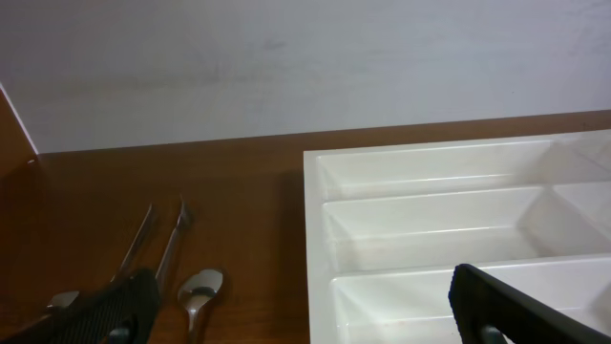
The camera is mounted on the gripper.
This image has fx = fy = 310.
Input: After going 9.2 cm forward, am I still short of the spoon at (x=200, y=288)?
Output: Yes
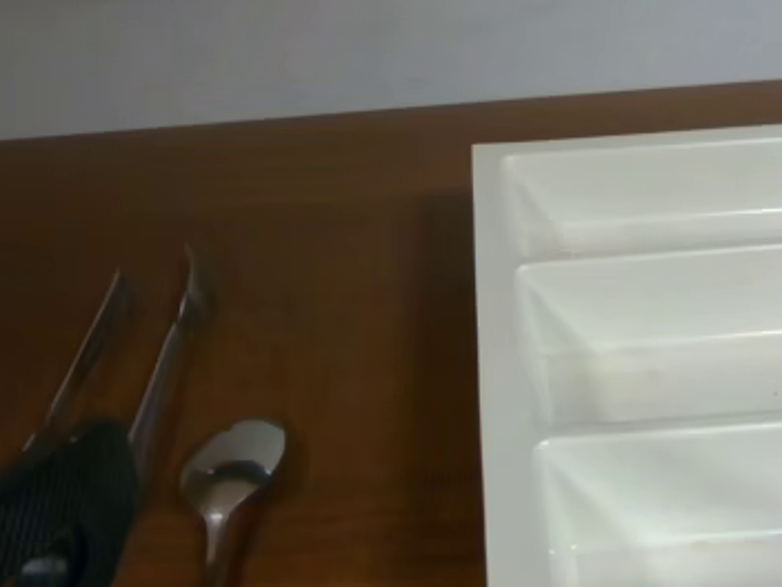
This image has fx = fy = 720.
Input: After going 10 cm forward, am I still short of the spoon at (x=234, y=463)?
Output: Yes
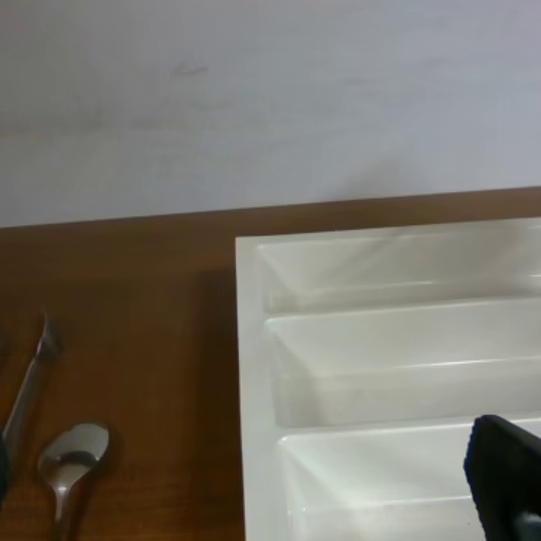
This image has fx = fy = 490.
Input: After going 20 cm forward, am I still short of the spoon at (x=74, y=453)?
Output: No
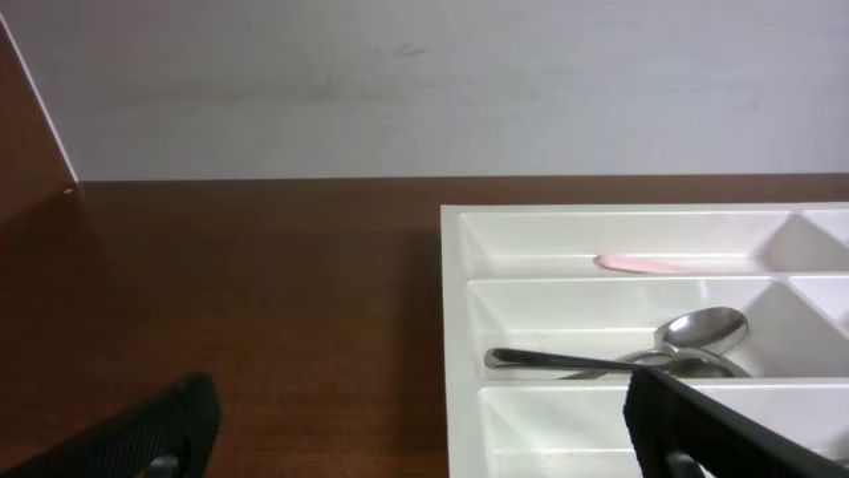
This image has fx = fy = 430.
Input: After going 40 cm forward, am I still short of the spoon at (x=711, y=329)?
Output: No
